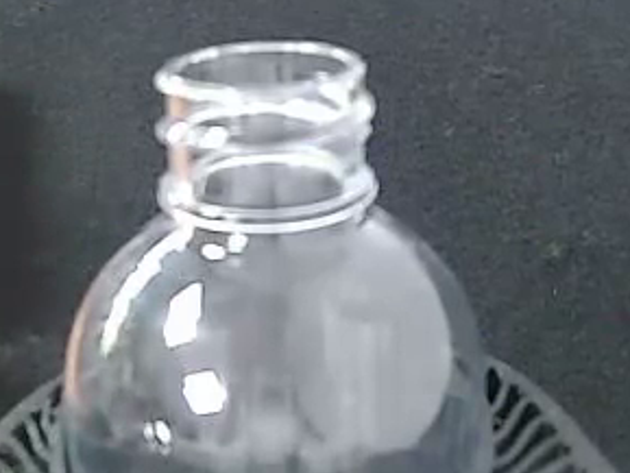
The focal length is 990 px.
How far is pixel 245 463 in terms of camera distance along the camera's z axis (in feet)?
0.351

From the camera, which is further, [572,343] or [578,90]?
[578,90]

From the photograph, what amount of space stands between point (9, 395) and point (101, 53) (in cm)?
11.2

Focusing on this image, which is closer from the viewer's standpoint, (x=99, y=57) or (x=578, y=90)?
(x=578, y=90)

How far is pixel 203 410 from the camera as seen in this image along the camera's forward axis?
0.353 feet

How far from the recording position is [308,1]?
0.294 m

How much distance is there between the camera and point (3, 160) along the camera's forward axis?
28.0 centimetres

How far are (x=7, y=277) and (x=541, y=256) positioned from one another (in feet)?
0.445

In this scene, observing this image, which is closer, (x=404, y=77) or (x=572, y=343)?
(x=572, y=343)

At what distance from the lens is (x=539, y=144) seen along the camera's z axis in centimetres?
25.3

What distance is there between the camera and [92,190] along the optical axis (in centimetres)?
26.8

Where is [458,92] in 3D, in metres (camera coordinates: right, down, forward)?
(0.039, -0.039, 0.266)

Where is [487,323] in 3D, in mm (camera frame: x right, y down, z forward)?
(39, 20, 228)

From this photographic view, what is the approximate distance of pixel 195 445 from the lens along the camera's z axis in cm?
10.8

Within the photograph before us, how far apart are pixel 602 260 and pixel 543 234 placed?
15 millimetres

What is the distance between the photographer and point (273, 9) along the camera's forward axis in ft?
0.968
